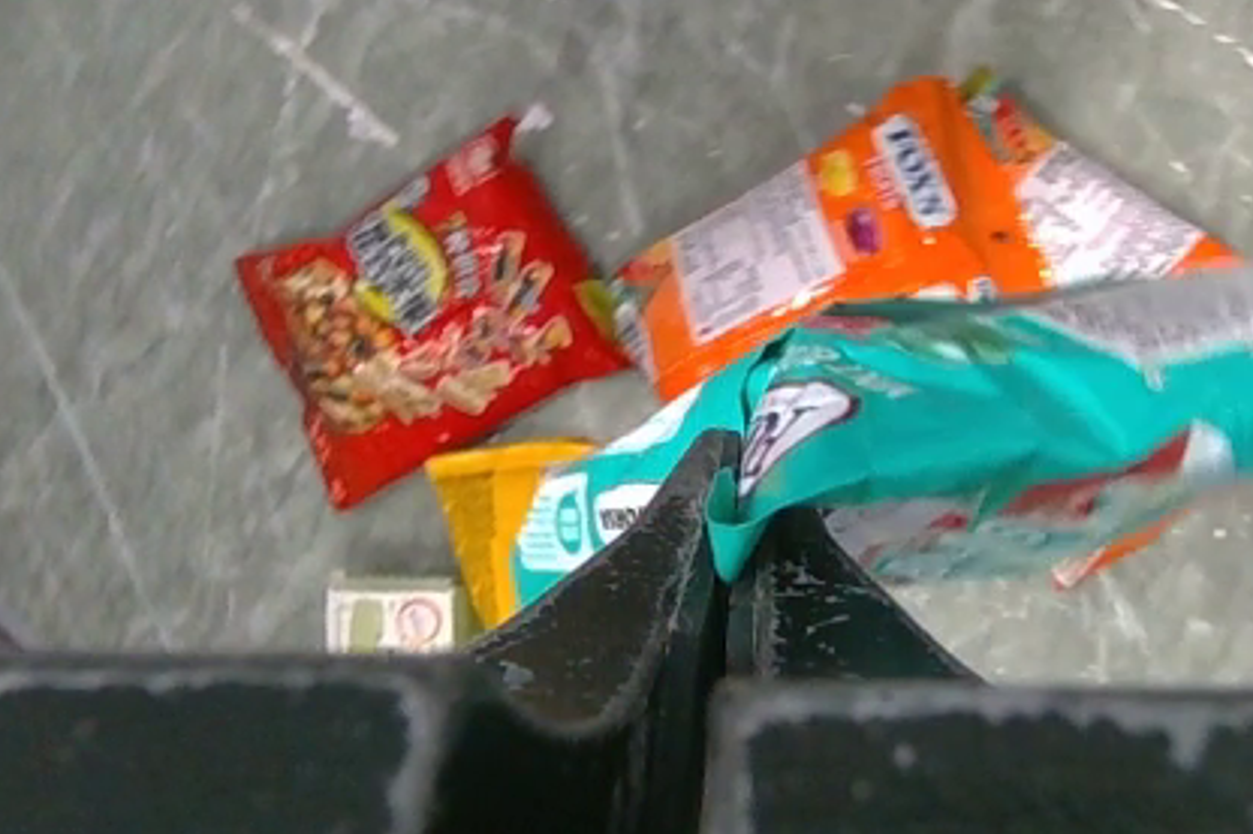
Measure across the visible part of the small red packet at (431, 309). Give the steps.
Actual span: about 13.4 cm
Edges: (292, 380), (574, 238)
Span in the image = sqrt((574 - 292)^2 + (380 - 238)^2) = 316 px
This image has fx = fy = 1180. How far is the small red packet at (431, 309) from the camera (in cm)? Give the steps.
Distance = focal length * actual span / span in the image = 1180 * 13.4 / 316 = 50.0 cm
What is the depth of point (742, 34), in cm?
47.9
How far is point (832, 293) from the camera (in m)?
0.41
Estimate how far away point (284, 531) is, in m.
0.50
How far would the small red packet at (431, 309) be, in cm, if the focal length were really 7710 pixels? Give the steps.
Distance = focal length * actual span / span in the image = 7710 * 13.4 / 316 = 326.9 cm
